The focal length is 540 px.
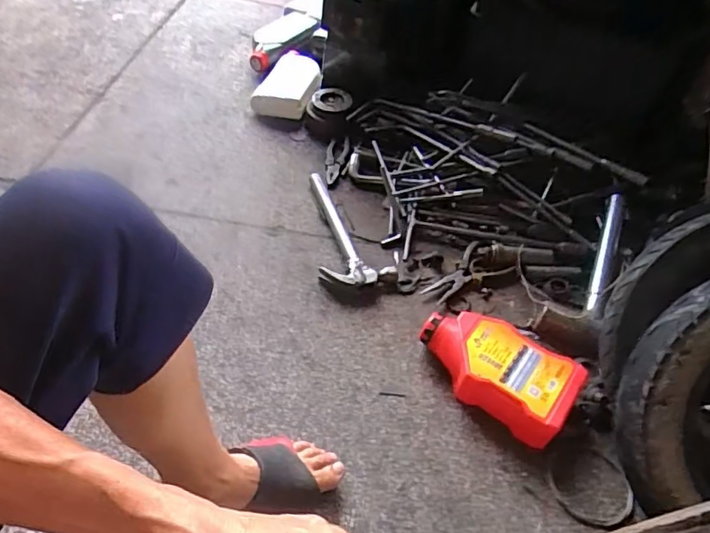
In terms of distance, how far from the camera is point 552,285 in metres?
0.950

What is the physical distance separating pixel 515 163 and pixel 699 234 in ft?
1.417

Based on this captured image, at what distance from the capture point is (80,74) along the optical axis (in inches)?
54.47

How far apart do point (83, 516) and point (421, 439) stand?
53.3 centimetres

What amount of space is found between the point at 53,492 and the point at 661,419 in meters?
0.618

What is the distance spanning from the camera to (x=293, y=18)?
1745mm

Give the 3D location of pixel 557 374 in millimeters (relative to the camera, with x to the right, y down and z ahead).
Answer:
(267, 143, 751)

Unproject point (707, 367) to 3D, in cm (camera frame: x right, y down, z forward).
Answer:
(37.8, 10.9, 62.6)

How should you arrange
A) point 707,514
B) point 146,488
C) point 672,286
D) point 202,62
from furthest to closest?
point 202,62
point 672,286
point 707,514
point 146,488

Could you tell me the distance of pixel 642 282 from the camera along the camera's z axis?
2.431 ft

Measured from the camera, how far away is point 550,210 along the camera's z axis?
1.053 m

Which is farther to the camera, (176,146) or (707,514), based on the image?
(176,146)

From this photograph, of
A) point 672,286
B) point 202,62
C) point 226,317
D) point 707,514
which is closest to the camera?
point 707,514

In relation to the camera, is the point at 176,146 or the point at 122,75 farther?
the point at 122,75

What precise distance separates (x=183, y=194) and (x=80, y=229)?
765mm

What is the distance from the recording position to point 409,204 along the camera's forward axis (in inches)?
40.86

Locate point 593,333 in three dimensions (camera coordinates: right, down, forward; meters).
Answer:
(0.355, 0.101, 0.853)

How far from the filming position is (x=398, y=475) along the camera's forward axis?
69.4cm

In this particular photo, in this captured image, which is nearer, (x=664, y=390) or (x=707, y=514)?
(x=707, y=514)

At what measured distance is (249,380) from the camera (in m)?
0.763

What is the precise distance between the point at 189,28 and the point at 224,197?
909mm

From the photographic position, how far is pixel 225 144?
1169mm

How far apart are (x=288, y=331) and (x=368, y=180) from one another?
387 millimetres
